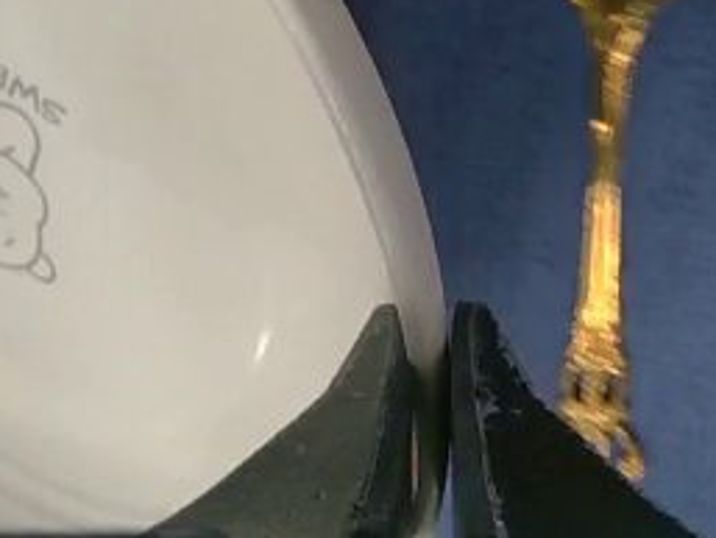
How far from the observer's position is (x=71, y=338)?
7.85 inches

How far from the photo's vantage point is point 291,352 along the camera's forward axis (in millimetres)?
171

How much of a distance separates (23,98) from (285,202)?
46 millimetres

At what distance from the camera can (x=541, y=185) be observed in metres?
0.18

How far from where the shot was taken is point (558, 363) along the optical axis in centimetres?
20.5

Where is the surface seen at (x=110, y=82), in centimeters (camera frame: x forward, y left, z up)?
(15.8, 3.5, 2.7)

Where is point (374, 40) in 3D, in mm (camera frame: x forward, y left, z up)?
(171, -3, 36)

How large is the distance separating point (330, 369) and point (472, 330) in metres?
0.04

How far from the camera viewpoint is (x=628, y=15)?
157 millimetres

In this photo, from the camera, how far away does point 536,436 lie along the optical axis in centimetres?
9.7

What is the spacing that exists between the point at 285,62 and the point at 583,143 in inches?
2.21

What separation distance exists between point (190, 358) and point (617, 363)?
0.08m

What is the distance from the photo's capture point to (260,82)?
0.14 m

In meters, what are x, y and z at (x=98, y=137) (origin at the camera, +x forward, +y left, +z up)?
(0.166, 0.038, 0.020)

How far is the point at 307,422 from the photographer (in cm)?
10.2

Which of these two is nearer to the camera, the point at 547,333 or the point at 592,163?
the point at 592,163

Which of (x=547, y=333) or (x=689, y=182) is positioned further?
(x=547, y=333)

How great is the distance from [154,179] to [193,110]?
0.02m

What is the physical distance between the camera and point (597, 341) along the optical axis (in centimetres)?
19.8
